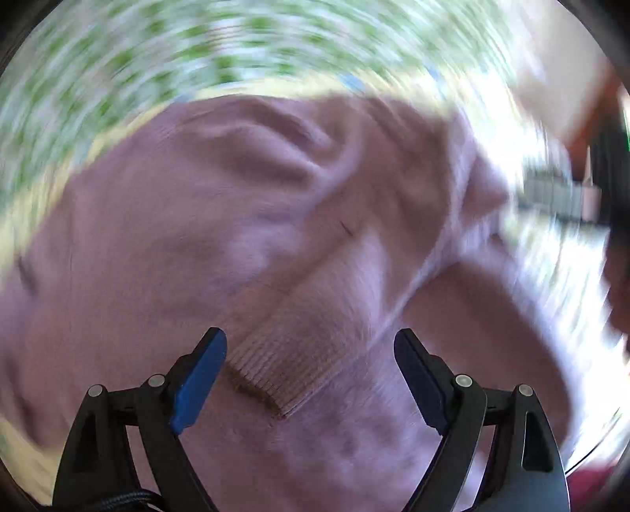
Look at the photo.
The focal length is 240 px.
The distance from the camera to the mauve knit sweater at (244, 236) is 14.9 centimeters.
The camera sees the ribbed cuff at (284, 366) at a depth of 12.7 centimeters.
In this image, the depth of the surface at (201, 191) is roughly 15.3 centimeters.
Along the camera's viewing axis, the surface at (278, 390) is 12.4 centimeters out.
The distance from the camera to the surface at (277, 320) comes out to 13.3 centimeters.
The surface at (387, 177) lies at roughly 18.1 centimeters from the camera.
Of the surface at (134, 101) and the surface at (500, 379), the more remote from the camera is the surface at (134, 101).
